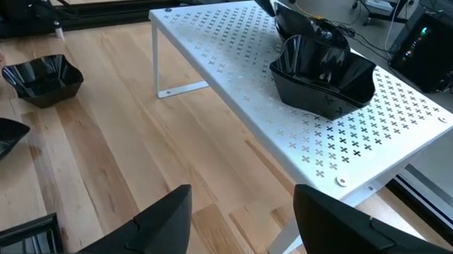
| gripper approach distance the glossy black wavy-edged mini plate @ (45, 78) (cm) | 31.9 |
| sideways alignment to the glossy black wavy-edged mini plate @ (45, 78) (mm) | left by 280 |
